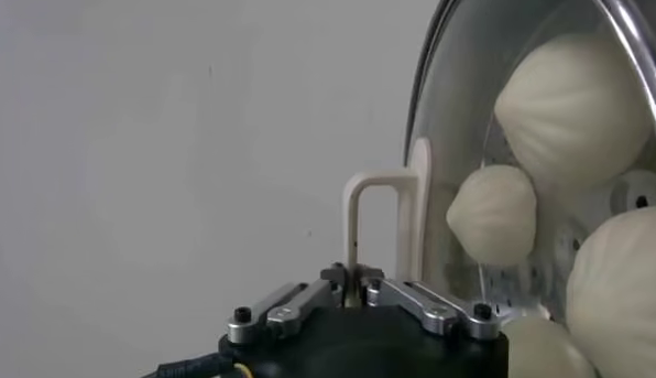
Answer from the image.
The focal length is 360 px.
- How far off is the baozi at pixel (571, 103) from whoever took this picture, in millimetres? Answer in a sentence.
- Seen from the camera, the baozi at pixel (571, 103) lies at a depth of 165 millimetres.
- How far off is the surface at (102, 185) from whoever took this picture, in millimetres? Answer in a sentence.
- Seen from the camera, the surface at (102, 185) lies at a depth of 511 millimetres.
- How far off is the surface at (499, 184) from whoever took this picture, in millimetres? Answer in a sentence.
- Seen from the camera, the surface at (499, 184) lies at a depth of 251 millimetres.
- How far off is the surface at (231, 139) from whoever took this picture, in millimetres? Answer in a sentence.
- Seen from the camera, the surface at (231, 139) lies at a depth of 499 millimetres.
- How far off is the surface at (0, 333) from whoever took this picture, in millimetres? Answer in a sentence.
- Seen from the camera, the surface at (0, 333) lies at a depth of 546 millimetres.
